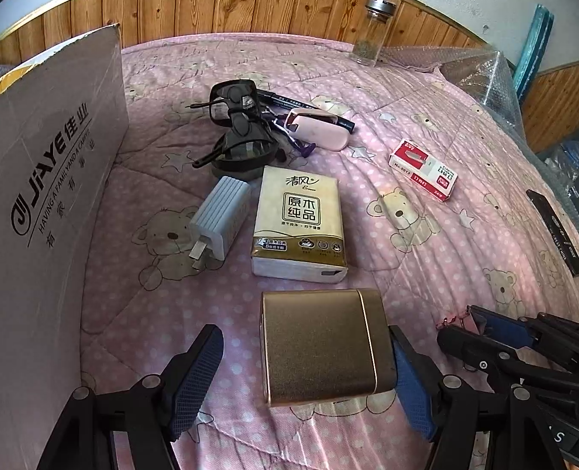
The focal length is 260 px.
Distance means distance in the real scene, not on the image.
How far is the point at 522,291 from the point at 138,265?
328 mm

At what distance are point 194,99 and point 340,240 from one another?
0.260 m

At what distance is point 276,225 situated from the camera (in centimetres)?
14.9

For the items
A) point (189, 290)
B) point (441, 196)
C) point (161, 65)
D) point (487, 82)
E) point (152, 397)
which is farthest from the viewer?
point (487, 82)

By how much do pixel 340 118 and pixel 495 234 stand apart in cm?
21.0

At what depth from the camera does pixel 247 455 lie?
0.093 metres

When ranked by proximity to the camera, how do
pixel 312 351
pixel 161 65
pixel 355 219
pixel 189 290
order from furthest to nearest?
pixel 161 65, pixel 355 219, pixel 189 290, pixel 312 351

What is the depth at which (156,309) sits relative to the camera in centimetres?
13.2

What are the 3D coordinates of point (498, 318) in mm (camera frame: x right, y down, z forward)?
(143, 54, 132)

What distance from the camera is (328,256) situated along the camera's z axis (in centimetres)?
14.4

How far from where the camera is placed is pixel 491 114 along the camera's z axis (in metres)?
0.575

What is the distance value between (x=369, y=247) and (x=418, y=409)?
128 mm

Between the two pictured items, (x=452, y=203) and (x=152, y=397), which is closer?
(x=152, y=397)

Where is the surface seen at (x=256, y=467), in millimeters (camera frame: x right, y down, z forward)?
(-18, 110, 90)

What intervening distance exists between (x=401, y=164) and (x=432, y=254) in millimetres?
102

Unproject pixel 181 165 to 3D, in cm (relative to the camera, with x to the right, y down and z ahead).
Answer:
(-9.0, -5.9, 20.3)

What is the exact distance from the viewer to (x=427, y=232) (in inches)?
7.88

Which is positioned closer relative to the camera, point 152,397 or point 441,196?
point 152,397

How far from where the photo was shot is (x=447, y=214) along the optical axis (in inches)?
8.61

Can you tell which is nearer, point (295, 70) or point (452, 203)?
point (452, 203)

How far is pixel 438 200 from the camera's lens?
0.234 meters

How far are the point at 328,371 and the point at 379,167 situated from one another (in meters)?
0.208

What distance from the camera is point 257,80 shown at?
33.5 cm
